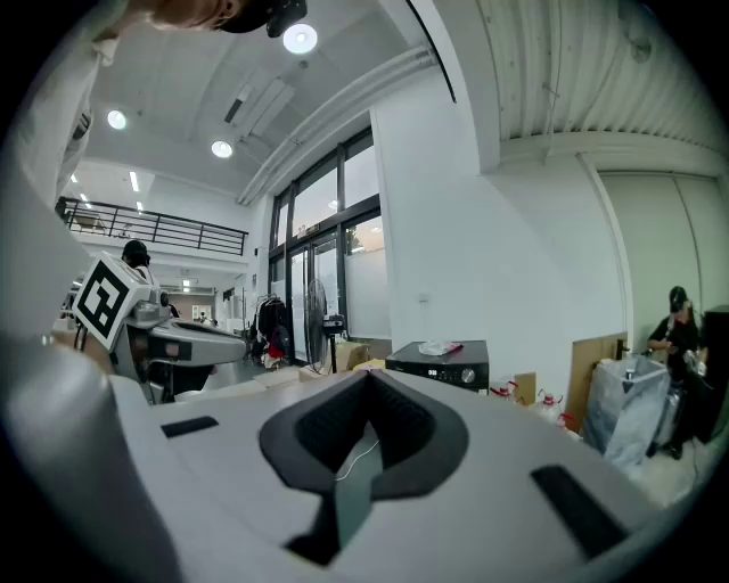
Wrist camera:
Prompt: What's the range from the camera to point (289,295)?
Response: It's about 3.40 m away.

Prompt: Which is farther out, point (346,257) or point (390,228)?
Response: point (346,257)

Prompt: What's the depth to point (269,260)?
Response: Somewhere near 3.98 m.

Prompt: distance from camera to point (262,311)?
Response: Somewhere near 3.01 m.

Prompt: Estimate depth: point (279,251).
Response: The depth is 3.67 m.

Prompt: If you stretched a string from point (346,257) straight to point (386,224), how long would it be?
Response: About 0.95 m, straight-line.

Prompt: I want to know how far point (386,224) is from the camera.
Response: Point (386,224) sits about 1.91 m away.

